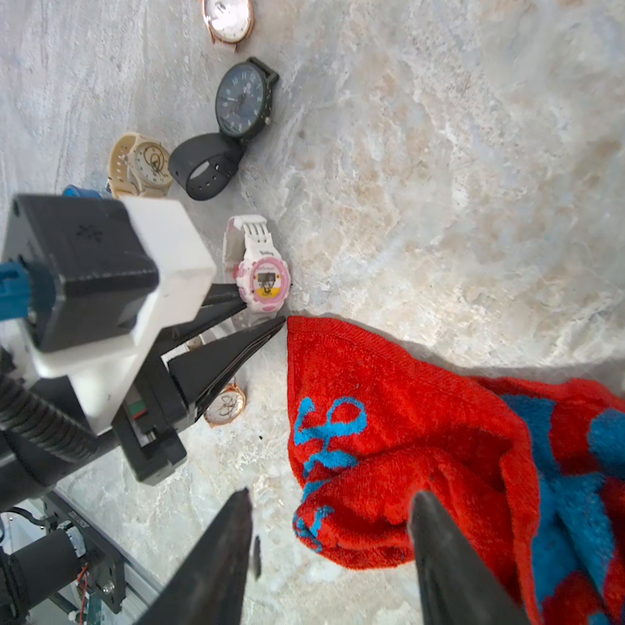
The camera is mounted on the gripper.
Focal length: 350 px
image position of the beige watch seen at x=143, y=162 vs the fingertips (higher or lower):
higher
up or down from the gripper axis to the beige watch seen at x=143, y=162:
up
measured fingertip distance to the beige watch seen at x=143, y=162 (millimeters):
255
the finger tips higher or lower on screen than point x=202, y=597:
higher
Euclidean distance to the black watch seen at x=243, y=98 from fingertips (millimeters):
213
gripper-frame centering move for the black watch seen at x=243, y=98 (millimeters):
59 left and 101 up
